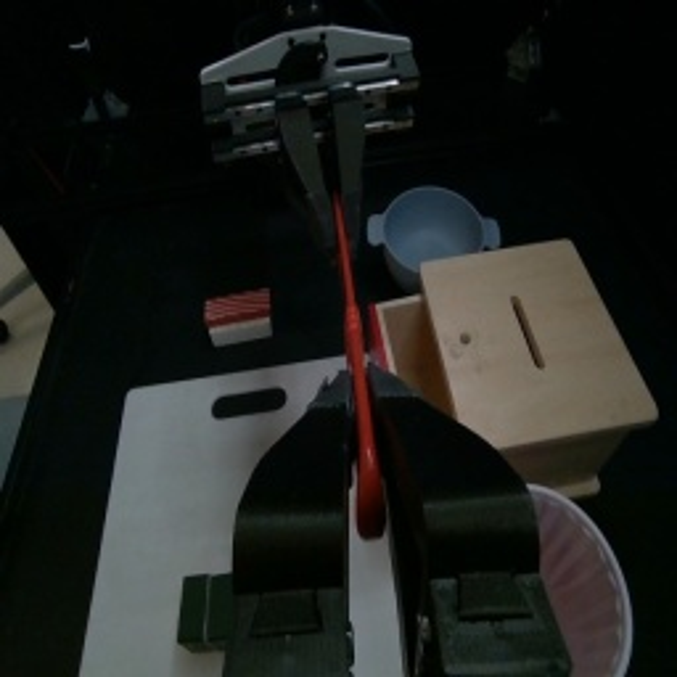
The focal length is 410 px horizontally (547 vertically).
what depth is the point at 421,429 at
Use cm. 9.0
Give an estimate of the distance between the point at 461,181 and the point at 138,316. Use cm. 44.1
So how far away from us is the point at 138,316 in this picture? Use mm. 487
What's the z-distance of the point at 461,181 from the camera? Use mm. 575
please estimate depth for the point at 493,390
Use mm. 300
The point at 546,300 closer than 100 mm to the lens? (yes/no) no
